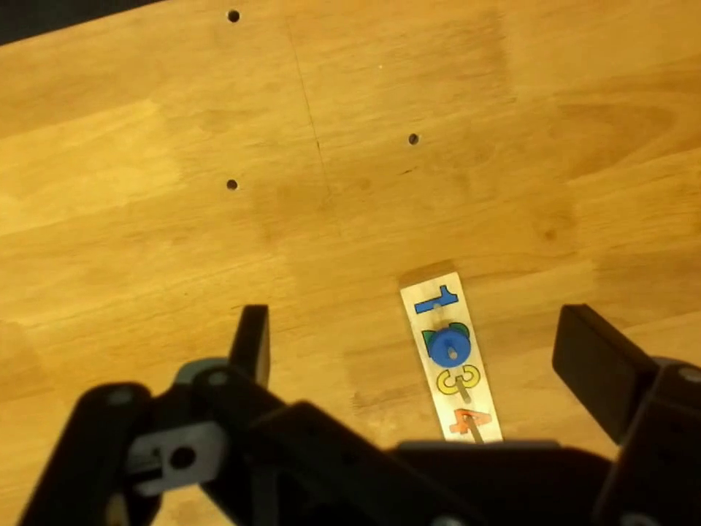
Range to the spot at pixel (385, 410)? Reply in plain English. Its depth is about 53.3cm.
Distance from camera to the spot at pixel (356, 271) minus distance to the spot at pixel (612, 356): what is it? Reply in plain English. Depth difference is 35.3cm.
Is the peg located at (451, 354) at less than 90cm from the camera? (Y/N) Y
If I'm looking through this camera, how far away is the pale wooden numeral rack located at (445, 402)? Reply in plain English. The pale wooden numeral rack located at (445, 402) sits about 52.8cm away.
